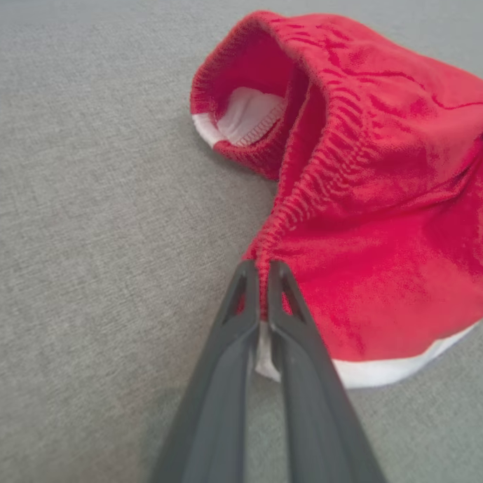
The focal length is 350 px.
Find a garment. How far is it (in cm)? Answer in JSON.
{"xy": [418, 209], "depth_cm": 15.8}
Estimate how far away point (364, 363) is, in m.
0.120
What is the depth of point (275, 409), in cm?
12.5
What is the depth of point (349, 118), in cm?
11.0
